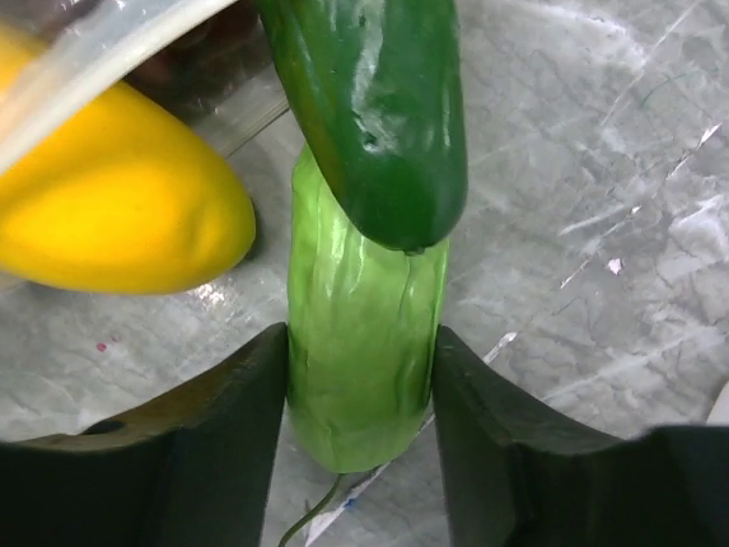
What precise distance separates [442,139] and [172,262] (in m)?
0.07

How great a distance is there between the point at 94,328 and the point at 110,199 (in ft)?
0.26

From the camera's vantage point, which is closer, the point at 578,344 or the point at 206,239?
the point at 206,239

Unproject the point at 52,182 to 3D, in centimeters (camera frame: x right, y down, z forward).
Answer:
(-6.1, -1.8, 9.9)

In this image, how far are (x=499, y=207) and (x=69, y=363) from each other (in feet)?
0.50

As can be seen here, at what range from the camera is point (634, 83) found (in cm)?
16.7

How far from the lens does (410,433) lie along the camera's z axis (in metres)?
0.14

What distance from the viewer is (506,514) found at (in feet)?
0.20

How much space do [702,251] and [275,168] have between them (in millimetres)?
152

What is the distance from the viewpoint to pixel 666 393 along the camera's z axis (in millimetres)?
178

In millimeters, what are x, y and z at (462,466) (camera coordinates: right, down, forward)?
(18, 36, 92)

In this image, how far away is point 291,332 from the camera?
0.443 feet

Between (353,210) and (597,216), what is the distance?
0.10 metres

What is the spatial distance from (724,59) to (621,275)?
8.2cm

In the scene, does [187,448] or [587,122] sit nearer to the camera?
[187,448]

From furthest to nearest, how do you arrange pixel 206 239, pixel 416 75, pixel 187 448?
pixel 206 239 → pixel 416 75 → pixel 187 448

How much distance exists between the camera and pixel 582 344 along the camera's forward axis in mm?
175

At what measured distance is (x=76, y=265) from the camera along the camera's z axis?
10.7 centimetres

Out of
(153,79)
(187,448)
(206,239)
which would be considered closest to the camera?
(187,448)

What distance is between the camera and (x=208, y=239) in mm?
122

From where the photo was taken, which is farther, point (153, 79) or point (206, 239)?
point (153, 79)

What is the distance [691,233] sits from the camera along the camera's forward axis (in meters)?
0.17

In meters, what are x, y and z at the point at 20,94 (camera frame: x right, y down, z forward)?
(-0.066, -0.034, 0.096)
